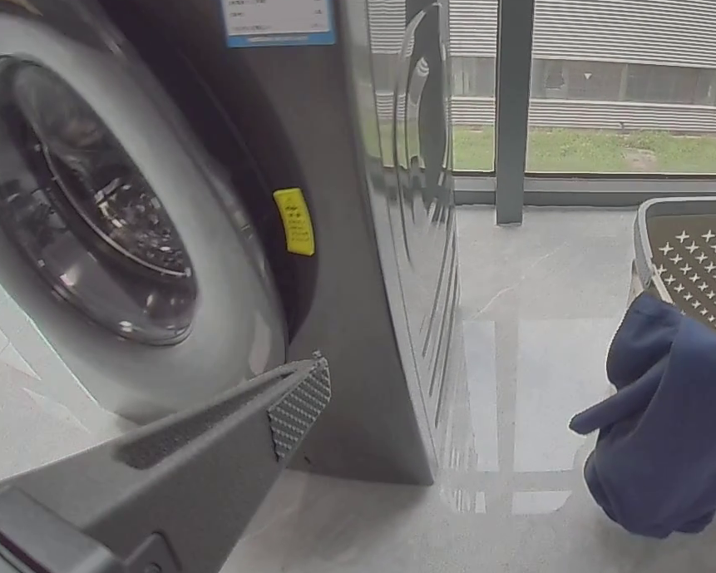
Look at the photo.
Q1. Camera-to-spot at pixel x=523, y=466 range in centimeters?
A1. 61.5 cm

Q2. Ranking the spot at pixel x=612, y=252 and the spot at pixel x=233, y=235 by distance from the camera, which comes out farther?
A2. The spot at pixel x=612, y=252

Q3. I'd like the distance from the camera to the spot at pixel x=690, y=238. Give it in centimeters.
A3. 46.3 cm

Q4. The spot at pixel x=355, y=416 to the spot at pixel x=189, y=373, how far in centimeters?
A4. 17.2 cm

